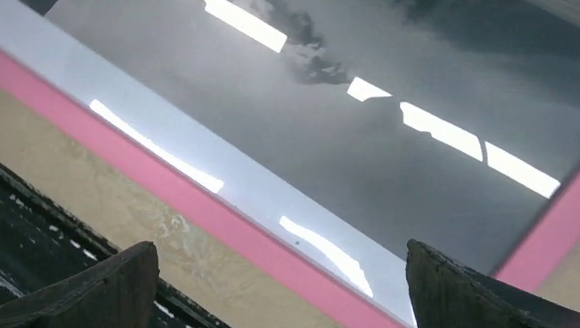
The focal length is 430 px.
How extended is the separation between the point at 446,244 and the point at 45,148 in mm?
276

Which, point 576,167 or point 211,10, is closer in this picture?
point 576,167

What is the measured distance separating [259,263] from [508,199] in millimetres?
150

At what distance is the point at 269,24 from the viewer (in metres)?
0.254

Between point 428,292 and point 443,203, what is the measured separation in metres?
0.134

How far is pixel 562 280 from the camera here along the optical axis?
25.1cm

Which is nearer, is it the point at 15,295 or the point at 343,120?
the point at 343,120

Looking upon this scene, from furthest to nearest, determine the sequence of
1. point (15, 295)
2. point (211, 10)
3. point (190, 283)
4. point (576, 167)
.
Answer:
point (15, 295)
point (190, 283)
point (211, 10)
point (576, 167)

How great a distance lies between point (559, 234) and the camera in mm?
231

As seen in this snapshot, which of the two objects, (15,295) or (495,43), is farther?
(15,295)

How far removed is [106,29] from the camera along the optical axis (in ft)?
0.895

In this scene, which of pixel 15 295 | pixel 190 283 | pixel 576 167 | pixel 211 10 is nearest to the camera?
pixel 576 167

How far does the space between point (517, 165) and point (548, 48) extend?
0.064 metres

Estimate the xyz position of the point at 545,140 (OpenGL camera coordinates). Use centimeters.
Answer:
(13.9, 1.3, -23.6)

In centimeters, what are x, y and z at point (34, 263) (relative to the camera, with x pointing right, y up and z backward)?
(-19.4, -7.6, -32.2)

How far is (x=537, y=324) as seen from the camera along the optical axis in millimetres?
75

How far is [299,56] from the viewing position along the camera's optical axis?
0.253m

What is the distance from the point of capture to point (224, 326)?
0.986 feet

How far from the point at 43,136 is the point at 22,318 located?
263 mm

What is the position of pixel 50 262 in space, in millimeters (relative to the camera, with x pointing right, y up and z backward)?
(-181, -75, -319)

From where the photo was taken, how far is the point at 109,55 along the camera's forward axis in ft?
0.901

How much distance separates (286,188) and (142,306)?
0.479ft

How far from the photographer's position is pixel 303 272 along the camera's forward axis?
0.863 feet
